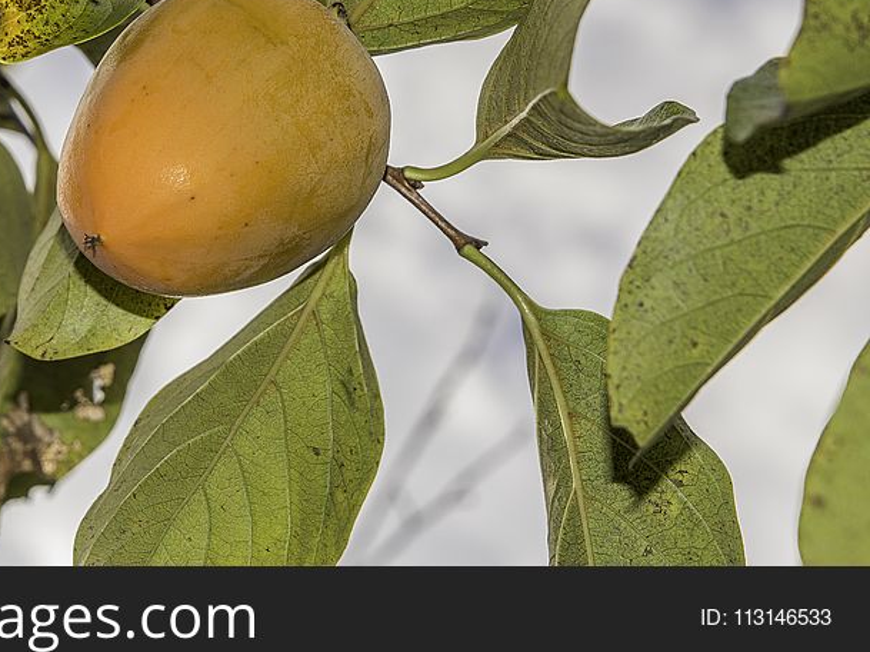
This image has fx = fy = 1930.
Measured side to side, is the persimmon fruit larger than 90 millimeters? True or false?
False.
